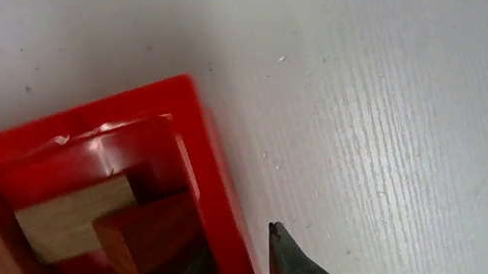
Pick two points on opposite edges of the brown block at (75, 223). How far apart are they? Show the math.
Real span ≈ 4.8 cm
Endpoints: (28, 240), (134, 204)
Apparent span = sqrt((134 - 28)^2 + (240 - 204)^2) = 112 px
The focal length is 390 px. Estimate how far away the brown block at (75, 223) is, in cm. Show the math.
Distance = focal length * real span / apparent span = 390 * 4.8 / 112 = 16.7 cm
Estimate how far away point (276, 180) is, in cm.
19.0
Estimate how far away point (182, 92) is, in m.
0.110
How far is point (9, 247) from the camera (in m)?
0.154
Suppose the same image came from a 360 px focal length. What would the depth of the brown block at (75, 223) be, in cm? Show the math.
Distance = focal length * real span / apparent span = 360 * 4.8 / 112 = 15.4 cm
